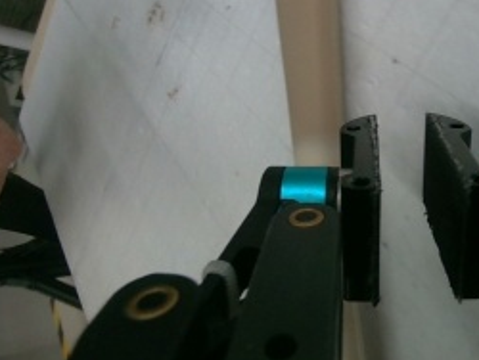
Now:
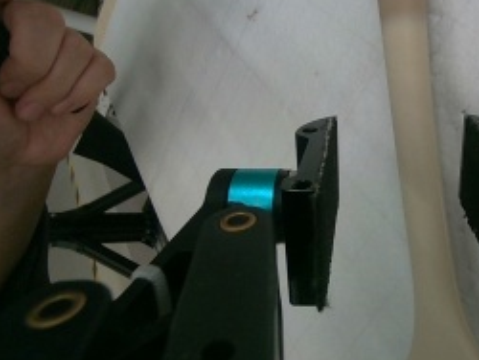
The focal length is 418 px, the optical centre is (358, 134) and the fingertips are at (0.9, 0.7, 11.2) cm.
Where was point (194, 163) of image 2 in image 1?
[117, 252]
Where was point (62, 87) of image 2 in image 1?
out of view
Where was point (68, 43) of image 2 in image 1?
out of view
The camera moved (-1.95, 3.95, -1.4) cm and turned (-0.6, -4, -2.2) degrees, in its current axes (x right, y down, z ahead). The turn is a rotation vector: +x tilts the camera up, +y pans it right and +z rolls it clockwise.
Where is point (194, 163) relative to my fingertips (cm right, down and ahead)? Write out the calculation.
Match in image 1: (117, 252)
Lens distortion: small
With the camera's turn undone = (117, 252) rotated by (0.6, 4, 2.2) degrees = (151, 235)
Disparity in y = 235 - 163 = 72 px
Pixels from centre = 235 - 134 = 101 px
Depth = (focal length · move down - pixels from centre · move ahead) / disparity = (418 · 3.95 - 101 · (-1.4)) / 72 = (1651.1 - (-141.4)) / 72 = 1792.5 / 72 = 24.9 cm
Right of the camera = (x - centre x) · depth / focal length = (194 - 358) · 24.9 / 418 = -9.8 cm
Down from the camera = (y - centre y) · depth / focal length = (163 - 134) · 24.9 / 418 = 1.7 cm
From the fingertips = (right, down, depth) - fingertips = (-9.8, 1.7, 24.9) - (0.9, 0.7, 11.2) = (-10.7, 1.0, 13.7) cm
Between the fingers? no
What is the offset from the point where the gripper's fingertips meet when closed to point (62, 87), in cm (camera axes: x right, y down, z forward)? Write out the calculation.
Match in image 1: out of view, so can't triangulate
Estimated depth ≈ 22.5 cm
Right of the camera ≈ -16.1 cm
Down from the camera ≈ -2.6 cm
From the fingertips = (right, down, depth) - fingertips = (-16.1, -2.6, 22.5) - (0.9, 0.7, 11.2) = (-17.0, -3.3, 11.3) cm
Between the fingers? no
